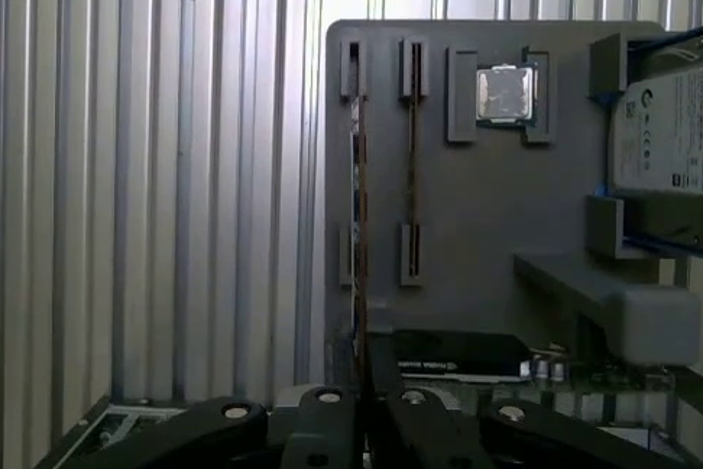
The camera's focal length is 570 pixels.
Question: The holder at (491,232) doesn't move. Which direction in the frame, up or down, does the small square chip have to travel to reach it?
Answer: Down

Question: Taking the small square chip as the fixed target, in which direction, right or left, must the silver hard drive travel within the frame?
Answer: Left

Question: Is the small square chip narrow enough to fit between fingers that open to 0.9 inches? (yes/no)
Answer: No

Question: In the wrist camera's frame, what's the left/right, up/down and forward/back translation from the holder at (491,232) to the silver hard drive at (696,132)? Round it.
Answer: 3 inches right, 2 inches up, 3 inches back

